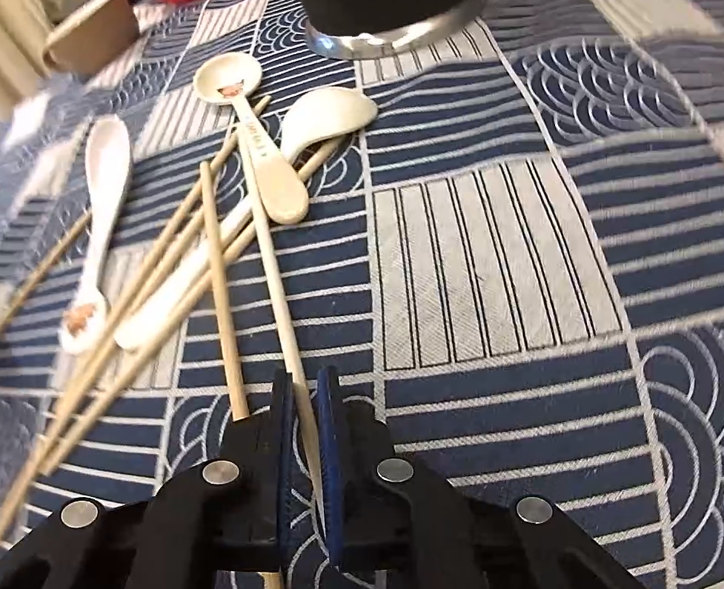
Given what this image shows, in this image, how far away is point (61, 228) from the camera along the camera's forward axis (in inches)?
9.34

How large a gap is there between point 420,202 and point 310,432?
0.088 meters

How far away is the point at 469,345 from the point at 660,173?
0.322 feet

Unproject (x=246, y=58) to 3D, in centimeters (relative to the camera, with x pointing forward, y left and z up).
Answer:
(24.5, 6.7, 14.3)

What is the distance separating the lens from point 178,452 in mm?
135

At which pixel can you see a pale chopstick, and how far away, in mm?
(278, 282), 158 mm

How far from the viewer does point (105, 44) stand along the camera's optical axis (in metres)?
0.357

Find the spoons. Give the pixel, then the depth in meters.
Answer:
(248, 124), 0.204 meters

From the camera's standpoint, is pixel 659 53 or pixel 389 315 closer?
pixel 389 315

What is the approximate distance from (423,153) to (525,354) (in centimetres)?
9.1

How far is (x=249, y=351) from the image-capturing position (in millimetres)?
149

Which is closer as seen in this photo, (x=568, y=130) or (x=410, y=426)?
(x=410, y=426)

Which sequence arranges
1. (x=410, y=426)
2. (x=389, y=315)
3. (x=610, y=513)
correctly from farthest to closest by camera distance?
(x=389, y=315) > (x=410, y=426) > (x=610, y=513)

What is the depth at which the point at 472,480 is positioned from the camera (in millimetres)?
109

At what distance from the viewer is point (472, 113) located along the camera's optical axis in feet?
0.590

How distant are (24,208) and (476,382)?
1.107ft

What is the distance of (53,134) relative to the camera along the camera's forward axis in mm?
336

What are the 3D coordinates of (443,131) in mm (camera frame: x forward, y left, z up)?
(179, -35, 66)

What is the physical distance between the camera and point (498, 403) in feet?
0.386
